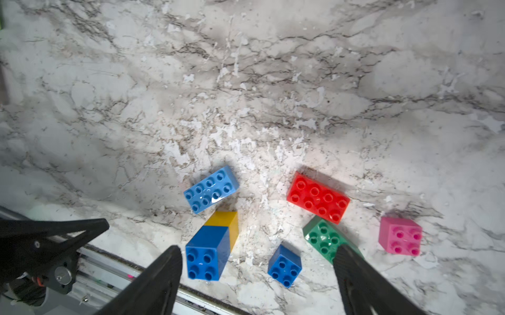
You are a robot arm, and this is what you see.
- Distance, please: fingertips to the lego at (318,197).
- 5.1 in
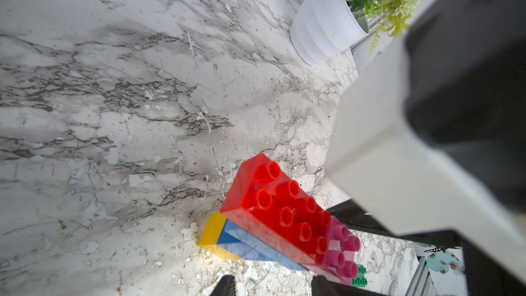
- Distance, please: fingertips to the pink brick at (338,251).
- 1.9 in
